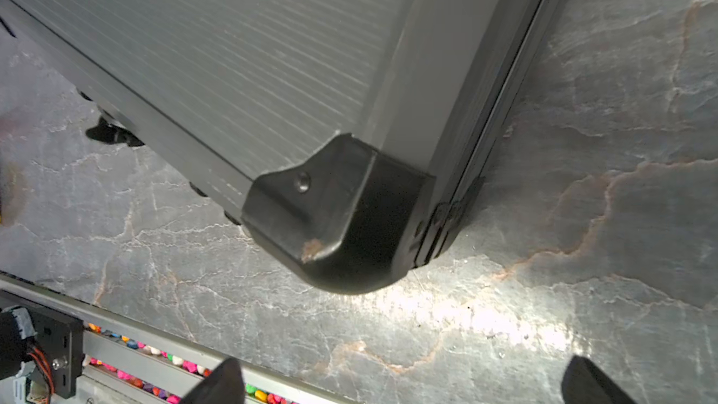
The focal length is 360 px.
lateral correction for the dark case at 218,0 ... left
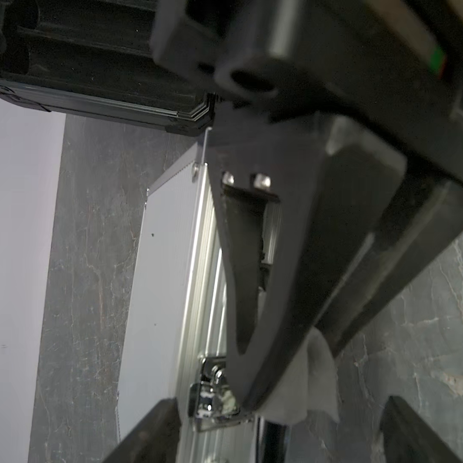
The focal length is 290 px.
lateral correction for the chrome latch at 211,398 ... left
